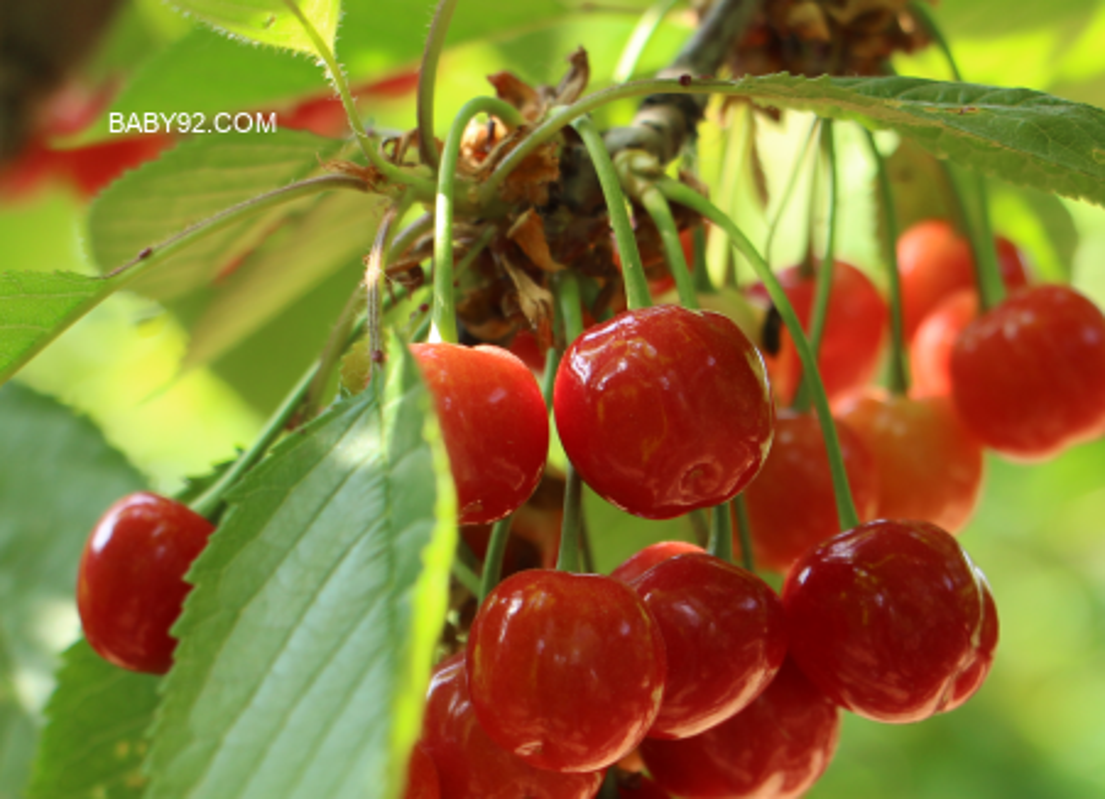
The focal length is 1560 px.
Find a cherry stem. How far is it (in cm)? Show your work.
Pixel: (792, 329)
Opposite edges: (672, 180), (858, 523)
Apparent span = √((858 - 672)² + (523 - 180)²) = 390 px
Real span ≈ 4.4 cm
Distance = focal length × real span / apparent span = 1560 × 4.4 / 390 = 17.6 cm
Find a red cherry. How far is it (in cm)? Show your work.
Pixel: (665, 410)
Opposite edges: (557, 378), (770, 442)
Apparent span = √((770 - 557)² + (442 - 378)²) = 222 px
Real span ≈ 2.1 cm
Distance = focal length × real span / apparent span = 1560 × 2.1 / 222 = 14.8 cm
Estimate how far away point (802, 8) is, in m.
0.227
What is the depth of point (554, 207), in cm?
18.2
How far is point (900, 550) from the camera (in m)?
0.158
